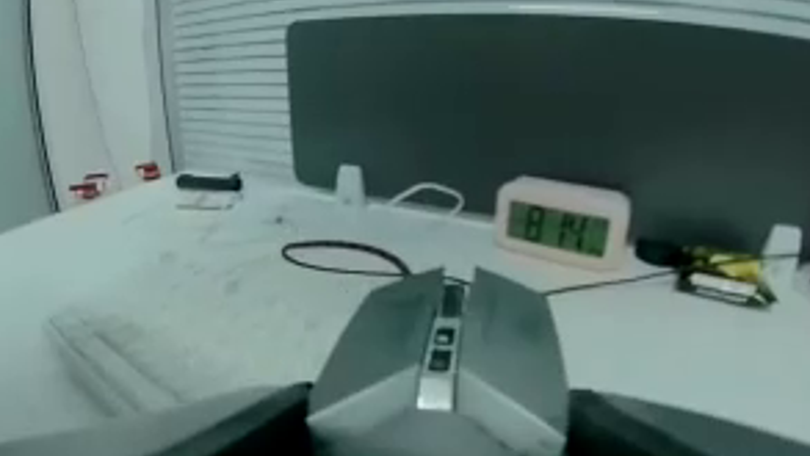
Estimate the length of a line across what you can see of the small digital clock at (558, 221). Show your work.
Actual span ≈ 13.6 cm
Opposite edges: (496, 210), (626, 233)
Span in the image = √((626 − 496)² + (233 − 210)²) = 132 px
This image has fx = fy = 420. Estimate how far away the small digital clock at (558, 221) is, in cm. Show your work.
Depth = focal length × actual span ÷ span in the image = 420 × 13.6 ÷ 132 = 43.3 cm
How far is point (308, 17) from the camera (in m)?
0.587
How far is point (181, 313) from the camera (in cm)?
28.4
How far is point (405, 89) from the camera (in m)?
0.498
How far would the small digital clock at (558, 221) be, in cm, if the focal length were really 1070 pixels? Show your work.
Depth = focal length × actual span ÷ span in the image = 1070 × 13.6 ÷ 132 = 110.2 cm
